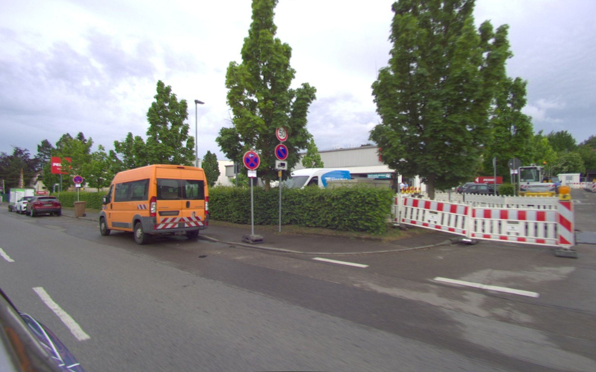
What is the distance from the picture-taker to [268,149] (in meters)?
13.5

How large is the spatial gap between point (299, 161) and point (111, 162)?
2352 centimetres

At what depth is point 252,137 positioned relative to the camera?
13.7m

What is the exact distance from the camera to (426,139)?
11637 millimetres

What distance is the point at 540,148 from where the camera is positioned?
1219 inches

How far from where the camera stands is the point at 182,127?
2024cm

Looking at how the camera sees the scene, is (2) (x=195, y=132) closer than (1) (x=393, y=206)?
No

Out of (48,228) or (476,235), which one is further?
(48,228)

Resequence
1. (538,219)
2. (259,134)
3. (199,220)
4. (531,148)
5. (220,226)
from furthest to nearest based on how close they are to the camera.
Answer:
(531,148), (220,226), (259,134), (199,220), (538,219)

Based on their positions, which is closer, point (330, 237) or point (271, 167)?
point (330, 237)

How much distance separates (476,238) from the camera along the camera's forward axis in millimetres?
8999

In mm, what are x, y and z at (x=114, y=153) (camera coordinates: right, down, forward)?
(-14092, -2411, 24328)

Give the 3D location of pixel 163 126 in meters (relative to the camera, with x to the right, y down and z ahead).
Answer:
(-8.50, -3.75, 20.31)

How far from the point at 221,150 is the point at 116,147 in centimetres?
1528

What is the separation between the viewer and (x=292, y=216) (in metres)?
12.2

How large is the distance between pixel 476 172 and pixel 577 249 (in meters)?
3.87

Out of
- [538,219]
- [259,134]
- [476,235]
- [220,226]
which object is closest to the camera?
[538,219]

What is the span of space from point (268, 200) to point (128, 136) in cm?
1721

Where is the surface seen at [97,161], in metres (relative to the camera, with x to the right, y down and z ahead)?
(-18.58, -2.19, 29.29)

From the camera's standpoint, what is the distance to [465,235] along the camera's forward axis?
9158mm

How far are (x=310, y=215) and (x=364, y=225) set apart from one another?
229 centimetres

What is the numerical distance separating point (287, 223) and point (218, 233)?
2.86 m

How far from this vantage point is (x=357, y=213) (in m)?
10.2
